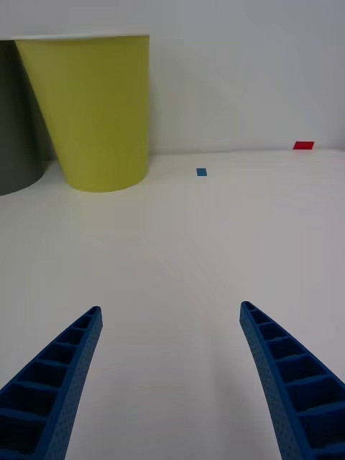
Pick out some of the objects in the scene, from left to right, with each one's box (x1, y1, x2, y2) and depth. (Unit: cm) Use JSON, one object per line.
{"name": "dark gray cup", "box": [0, 41, 46, 195], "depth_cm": 49.9}
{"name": "yellow cup", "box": [16, 36, 149, 192], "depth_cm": 39.3}
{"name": "blue square sticker", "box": [196, 168, 207, 176], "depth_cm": 55.5}
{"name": "red tape piece", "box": [293, 141, 314, 150], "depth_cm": 63.7}

